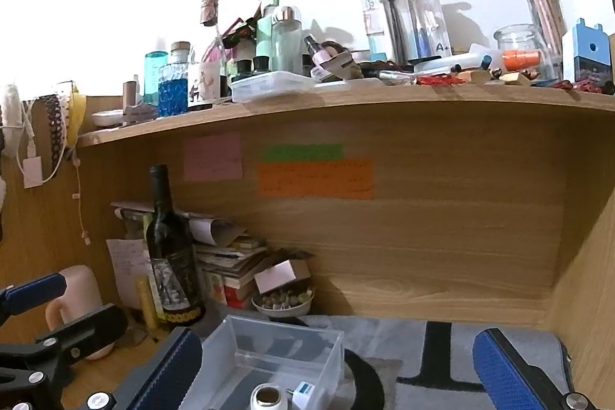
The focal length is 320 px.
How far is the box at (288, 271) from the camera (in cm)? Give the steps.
Actual size ≈ 9.3 cm
Endpoints: (256, 283), (307, 265)
Size in pixels = √((307 - 256)² + (283 - 265)²) = 54 px
Depth = focal length × actual size / size in pixels = 320 × 9.3 / 54 = 55.1 cm
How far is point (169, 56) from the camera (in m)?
0.361
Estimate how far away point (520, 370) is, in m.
0.079
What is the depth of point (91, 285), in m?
0.409
